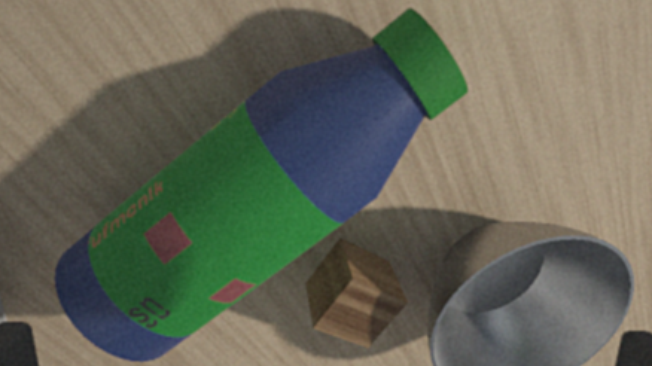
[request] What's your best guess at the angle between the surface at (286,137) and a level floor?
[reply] About 39 deg.
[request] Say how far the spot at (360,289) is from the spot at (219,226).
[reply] About 67mm.
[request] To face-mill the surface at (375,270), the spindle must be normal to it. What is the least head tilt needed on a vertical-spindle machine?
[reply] About 90 deg.
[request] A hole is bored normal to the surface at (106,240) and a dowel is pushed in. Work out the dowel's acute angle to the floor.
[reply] About 24 deg.
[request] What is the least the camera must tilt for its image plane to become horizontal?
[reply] About 28 deg.
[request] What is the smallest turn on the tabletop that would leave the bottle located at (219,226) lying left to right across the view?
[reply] About 38 deg.
